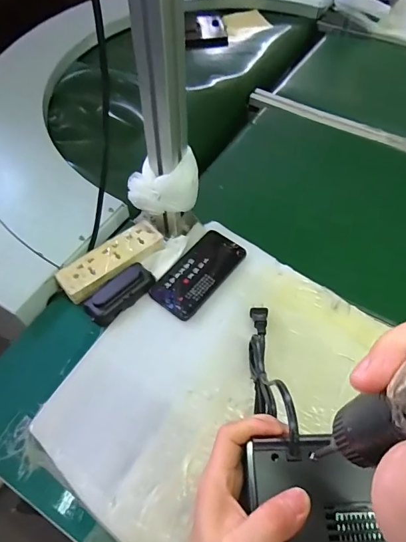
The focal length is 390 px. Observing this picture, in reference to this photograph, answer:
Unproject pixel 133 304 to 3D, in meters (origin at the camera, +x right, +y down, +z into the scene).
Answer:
(-0.101, 0.049, 0.562)

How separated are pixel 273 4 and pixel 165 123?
0.97 meters

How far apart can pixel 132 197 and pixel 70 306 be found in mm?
186

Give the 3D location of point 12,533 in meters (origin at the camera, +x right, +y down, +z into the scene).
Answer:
(-0.541, 0.747, 1.092)

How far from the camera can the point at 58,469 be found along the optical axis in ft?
1.47

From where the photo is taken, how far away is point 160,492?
44.1 centimetres

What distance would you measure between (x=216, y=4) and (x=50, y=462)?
126.7 centimetres

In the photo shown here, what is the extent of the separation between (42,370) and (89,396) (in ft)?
0.26

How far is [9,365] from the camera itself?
524mm

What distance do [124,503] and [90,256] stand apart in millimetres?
337

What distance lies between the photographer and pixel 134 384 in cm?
50.8

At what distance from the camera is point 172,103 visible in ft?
1.47

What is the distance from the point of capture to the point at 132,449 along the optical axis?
467mm

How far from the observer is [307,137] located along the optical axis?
0.86 metres

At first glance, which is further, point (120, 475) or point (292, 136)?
point (292, 136)

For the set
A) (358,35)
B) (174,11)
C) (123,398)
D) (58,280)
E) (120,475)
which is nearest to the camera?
(174,11)

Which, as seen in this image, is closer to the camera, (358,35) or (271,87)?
(271,87)

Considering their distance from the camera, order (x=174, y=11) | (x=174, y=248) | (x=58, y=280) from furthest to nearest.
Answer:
(x=174, y=248) → (x=58, y=280) → (x=174, y=11)

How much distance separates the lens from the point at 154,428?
48.0 centimetres

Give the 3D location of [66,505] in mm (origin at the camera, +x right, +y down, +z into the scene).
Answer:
(-154, 264, 432)

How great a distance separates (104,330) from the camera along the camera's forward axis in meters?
0.55

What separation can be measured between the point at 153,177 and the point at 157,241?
11.0cm

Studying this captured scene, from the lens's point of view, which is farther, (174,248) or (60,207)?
(60,207)
